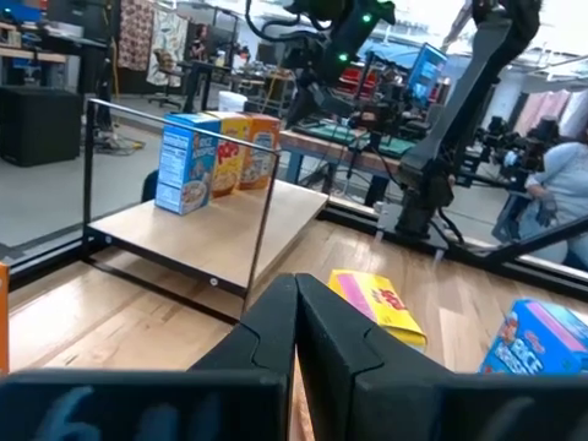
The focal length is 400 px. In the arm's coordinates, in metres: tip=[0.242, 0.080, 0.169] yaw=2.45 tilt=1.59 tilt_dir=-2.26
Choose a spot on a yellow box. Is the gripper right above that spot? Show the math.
Yellow box: at (366, 289)
Spot straight below the gripper: below the picture
Error right in the picture ≈ 0.068 m
Error up in the picture ≈ 0.129 m
Picture right, in the arm's axes = (cos(yaw), sin(yaw)) = (cos(2.45), sin(2.45)) = (-0.770, 0.638)
Picture up, in the arm's axes = (-sin(yaw), cos(yaw)) = (-0.638, -0.770)
Move = error right * picture right + error up * picture up = 0.068 * (-0.770, 0.638) + 0.129 * (-0.638, -0.770) = (-0.135, -0.056) m
Target = tip + move = (0.242, 0.080) + (-0.135, -0.056) = (0.107, 0.024) m
Length of the move = sqrt((-0.135)^2 + (-0.056)^2) = 0.146 m
Lined up (within 0.02 m)? 0.146 >= 0.02, so no
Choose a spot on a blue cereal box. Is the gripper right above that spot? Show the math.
Blue cereal box: at (546, 344)
Spot straight below the gripper: below the picture
Error right in the picture ≈ 0.193 m
Error up in the picture ≈ 0.122 m
Picture right, in the arm's axes = (cos(yaw), sin(yaw)) = (cos(2.45), sin(2.45)) = (-0.770, 0.638)
Picture up, in the arm's axes = (-sin(yaw), cos(yaw)) = (-0.638, -0.770)
Move = error right * picture right + error up * picture up = 0.193 * (-0.770, 0.638) + 0.122 * (-0.638, -0.770) = (-0.226, 0.029) m
Target = tip + move = (0.242, 0.080) + (-0.226, 0.029) = (0.016, 0.109) m
Length of the move = sqrt((-0.226)^2 + 0.029^2) = 0.228 m
Lined up (within 0.02 m)? 0.228 >= 0.02, so no
